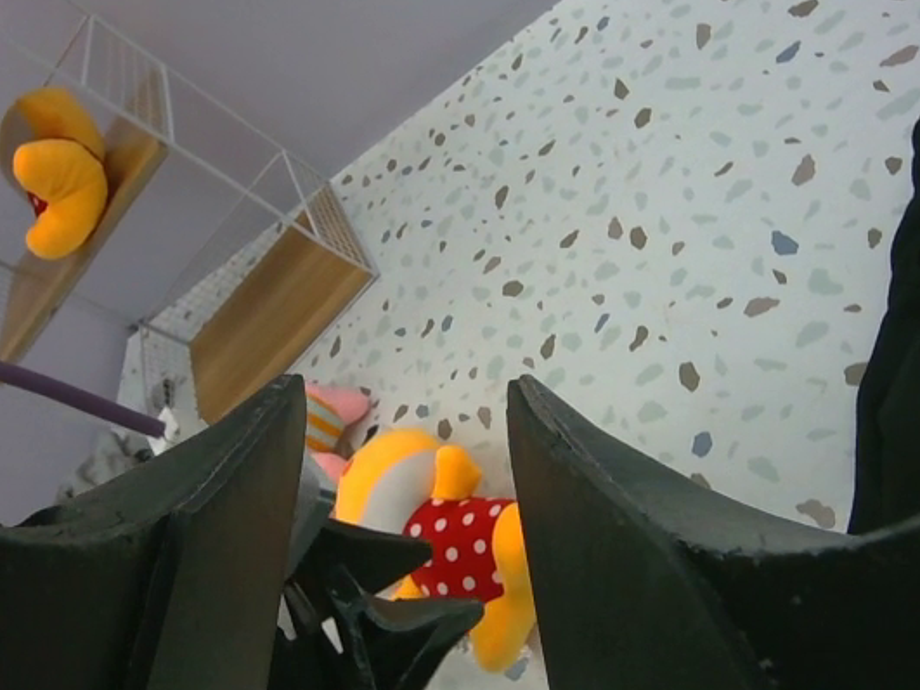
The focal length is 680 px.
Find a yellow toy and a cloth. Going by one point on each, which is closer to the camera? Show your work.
Yellow toy: pixel (408, 486), depth ≈ 46.9 cm
Cloth: pixel (901, 479), depth ≈ 29.2 cm
Comparison: 29.2 < 46.9
Closer to the camera: cloth
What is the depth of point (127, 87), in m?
0.70
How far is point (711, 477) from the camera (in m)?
0.40
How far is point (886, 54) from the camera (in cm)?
43.3
